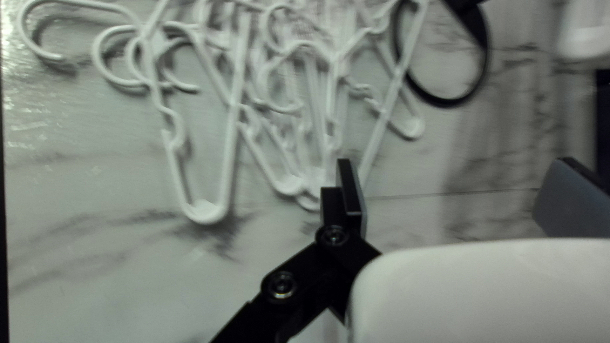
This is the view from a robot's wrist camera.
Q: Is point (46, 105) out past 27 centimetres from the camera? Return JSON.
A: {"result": false}
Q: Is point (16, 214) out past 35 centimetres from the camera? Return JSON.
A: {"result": false}
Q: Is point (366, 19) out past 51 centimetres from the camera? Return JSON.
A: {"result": false}
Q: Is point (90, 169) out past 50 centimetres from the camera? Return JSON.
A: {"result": false}
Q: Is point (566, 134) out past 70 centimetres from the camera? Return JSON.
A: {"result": false}
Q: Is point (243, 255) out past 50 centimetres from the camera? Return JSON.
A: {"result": false}
